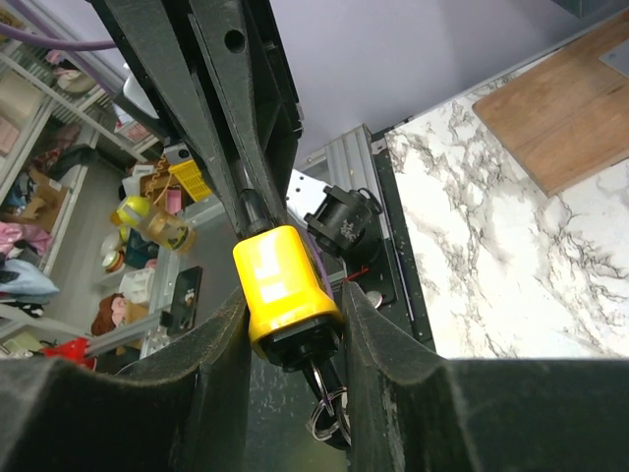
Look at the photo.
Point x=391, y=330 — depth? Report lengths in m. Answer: Around 0.093 m.
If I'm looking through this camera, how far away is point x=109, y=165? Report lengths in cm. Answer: Around 282.5 cm.
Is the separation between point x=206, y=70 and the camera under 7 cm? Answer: No.
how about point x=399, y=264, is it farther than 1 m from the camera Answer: No.
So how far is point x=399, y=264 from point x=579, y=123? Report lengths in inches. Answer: Around 12.4 in.
